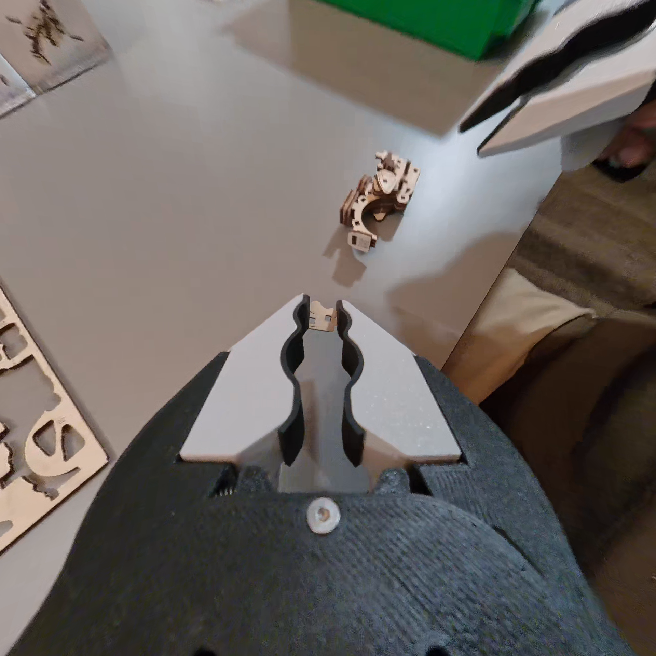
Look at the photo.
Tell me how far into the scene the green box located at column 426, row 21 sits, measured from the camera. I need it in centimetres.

Around 29.5 centimetres.

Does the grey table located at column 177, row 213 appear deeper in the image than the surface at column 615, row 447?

yes

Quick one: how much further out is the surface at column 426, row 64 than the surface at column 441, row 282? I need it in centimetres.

Approximately 9.8 centimetres.

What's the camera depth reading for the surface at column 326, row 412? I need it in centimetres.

Roughly 16.3 centimetres.

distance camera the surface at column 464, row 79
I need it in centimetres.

It's about 28.7 centimetres away.

